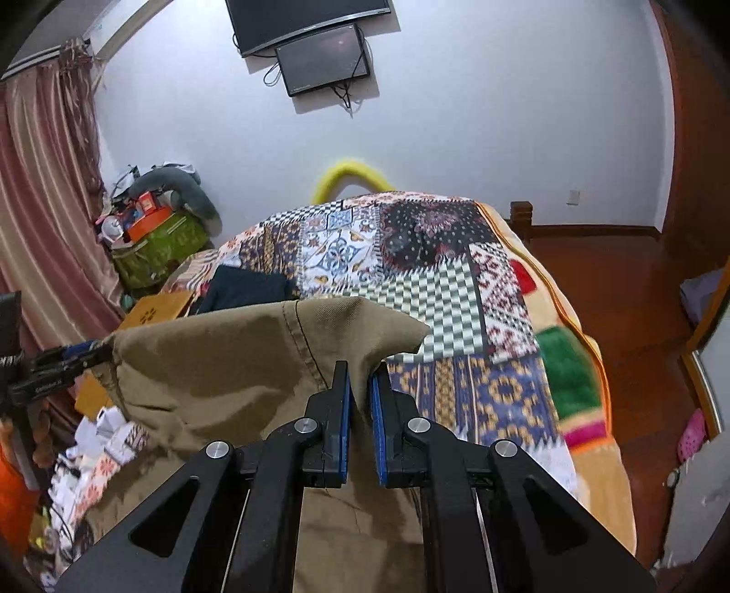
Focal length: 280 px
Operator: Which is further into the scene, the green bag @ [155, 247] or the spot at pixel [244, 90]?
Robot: green bag @ [155, 247]
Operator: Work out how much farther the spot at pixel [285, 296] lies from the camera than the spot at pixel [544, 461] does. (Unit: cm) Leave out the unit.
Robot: 35.1
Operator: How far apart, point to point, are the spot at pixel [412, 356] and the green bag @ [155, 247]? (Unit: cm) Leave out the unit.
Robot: 148.8
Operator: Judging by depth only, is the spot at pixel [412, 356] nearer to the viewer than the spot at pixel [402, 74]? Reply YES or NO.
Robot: YES
